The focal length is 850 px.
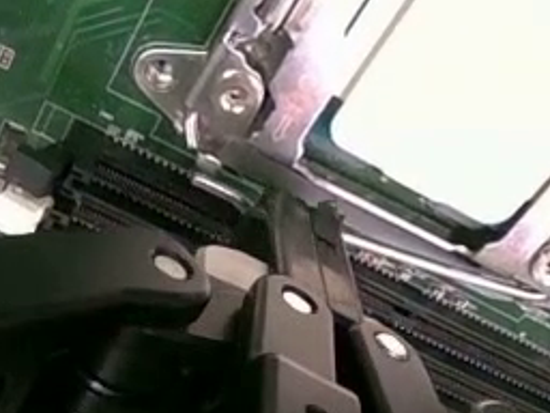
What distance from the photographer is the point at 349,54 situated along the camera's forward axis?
0.14 metres

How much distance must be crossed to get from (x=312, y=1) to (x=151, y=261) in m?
0.05

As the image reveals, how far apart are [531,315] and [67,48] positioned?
4.20 inches

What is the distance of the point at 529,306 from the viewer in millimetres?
177

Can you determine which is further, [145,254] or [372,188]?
[372,188]

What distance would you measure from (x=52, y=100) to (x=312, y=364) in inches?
3.00

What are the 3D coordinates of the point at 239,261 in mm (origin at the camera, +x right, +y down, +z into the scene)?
(-6, 9, 134)

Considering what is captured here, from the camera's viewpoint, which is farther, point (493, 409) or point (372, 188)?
point (372, 188)

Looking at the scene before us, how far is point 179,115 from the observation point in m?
0.15

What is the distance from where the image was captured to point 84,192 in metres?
0.16

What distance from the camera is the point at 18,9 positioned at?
0.14 metres

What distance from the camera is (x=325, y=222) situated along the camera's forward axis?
0.503 feet

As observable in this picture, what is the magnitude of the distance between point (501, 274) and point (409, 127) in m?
0.04

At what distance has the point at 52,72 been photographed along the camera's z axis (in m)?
0.15

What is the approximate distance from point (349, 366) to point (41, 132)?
0.07m

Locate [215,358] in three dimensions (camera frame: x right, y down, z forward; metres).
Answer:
(-0.008, 0.020, 0.111)

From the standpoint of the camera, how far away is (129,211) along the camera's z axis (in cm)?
16.0

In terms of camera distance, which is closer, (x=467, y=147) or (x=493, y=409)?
(x=493, y=409)

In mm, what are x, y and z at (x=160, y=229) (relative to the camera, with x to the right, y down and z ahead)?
(-22, 4, 162)

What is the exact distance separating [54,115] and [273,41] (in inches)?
1.70

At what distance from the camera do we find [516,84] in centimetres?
14.3
